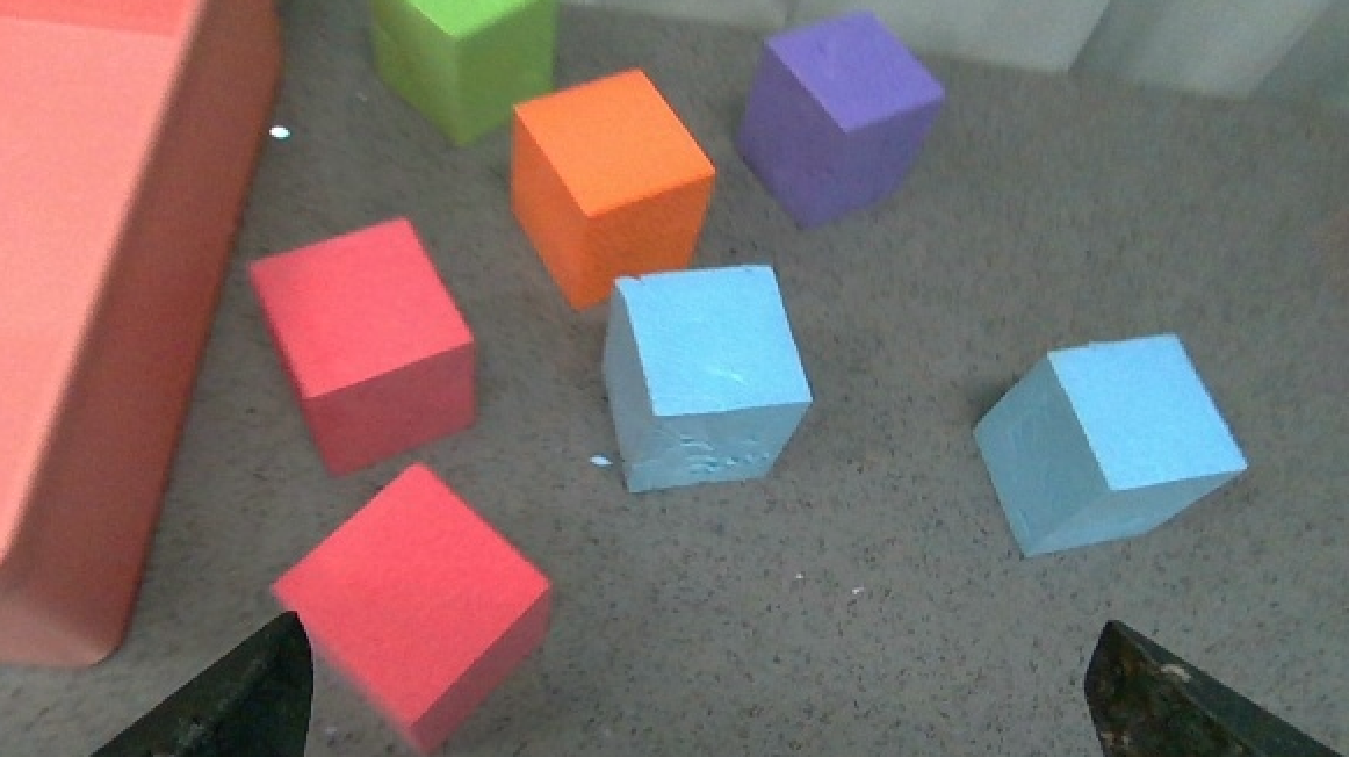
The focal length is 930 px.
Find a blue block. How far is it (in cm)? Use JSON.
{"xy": [1108, 437], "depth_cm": 32.3}
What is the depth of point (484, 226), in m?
0.410
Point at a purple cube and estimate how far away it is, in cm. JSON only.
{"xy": [841, 110], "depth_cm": 38.0}
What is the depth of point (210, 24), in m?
0.344
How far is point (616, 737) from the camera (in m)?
0.316
